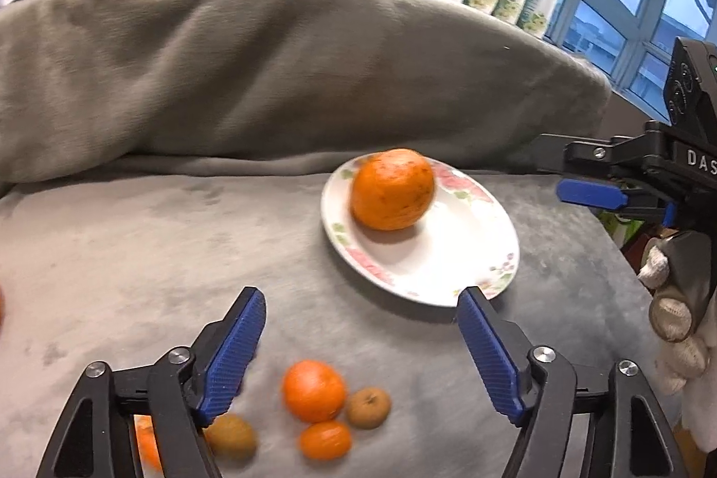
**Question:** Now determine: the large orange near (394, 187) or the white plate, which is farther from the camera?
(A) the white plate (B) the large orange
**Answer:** (A) the white plate

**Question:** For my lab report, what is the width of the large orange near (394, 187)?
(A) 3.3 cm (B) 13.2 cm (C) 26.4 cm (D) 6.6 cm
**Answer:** (D) 6.6 cm

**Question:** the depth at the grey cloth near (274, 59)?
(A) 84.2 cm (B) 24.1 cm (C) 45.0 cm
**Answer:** (B) 24.1 cm

